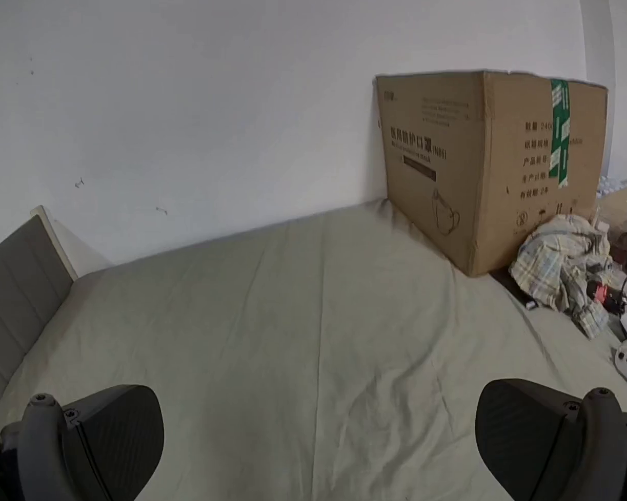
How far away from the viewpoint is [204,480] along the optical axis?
0.366 metres

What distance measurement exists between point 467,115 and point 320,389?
25.35 inches

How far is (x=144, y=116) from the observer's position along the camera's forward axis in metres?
0.890

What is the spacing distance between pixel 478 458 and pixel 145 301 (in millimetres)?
962

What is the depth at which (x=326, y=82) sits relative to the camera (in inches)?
37.37

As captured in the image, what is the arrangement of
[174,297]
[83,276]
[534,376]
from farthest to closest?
[83,276] → [174,297] → [534,376]

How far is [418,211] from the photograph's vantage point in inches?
36.87

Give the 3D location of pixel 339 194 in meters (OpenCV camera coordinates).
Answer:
(0.105, -0.230, 1.176)

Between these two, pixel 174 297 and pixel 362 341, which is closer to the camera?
pixel 362 341

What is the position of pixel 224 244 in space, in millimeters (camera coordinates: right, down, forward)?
(-341, -22, 1090)

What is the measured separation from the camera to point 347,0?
795 mm

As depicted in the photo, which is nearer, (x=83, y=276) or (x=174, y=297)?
(x=174, y=297)

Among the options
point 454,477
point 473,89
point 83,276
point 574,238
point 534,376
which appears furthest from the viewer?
point 83,276

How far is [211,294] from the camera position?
82.0 centimetres

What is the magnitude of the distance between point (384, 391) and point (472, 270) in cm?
40.1

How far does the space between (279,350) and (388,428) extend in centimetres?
28.3

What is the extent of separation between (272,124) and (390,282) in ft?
2.297

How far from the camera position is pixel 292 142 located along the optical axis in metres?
1.044

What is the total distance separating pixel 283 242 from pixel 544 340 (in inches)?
32.95

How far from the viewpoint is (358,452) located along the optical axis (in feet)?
1.270

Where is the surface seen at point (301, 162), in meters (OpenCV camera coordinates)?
(-0.047, -0.338, 1.088)

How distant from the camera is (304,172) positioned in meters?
1.109

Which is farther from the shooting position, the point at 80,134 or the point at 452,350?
the point at 80,134
